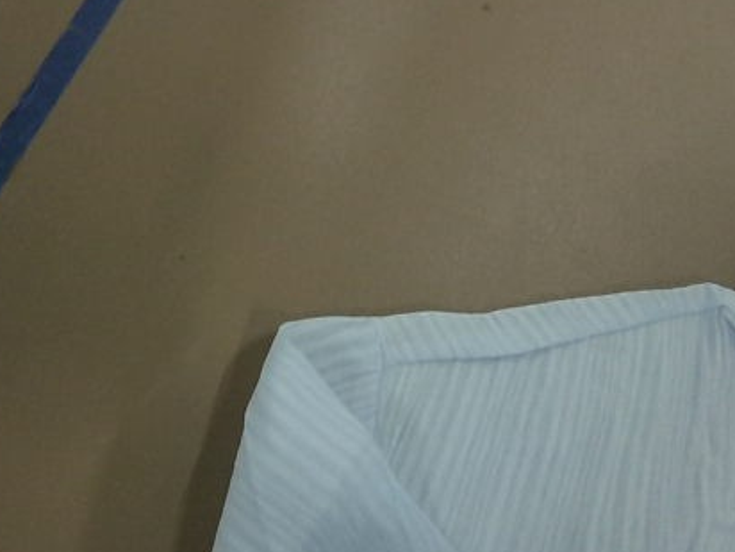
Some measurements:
[INFO] depth at the spot at (x=322, y=447): 25.3 centimetres.
[INFO] the spot at (x=52, y=243) distance from viewpoint: 23.9 centimetres.
[INFO] the spot at (x=404, y=172)–the spot at (x=728, y=83) distance: 16.3 centimetres.
[INFO] the spot at (x=404, y=172) camera distance: 29.2 centimetres.
[INFO] the spot at (x=557, y=167) range from camera: 31.8 centimetres.
[INFO] closest to lens, the spot at (x=181, y=468) or the spot at (x=730, y=79): The spot at (x=181, y=468).
[INFO] direct distance the spot at (x=730, y=79)–the spot at (x=322, y=447): 24.1 centimetres.
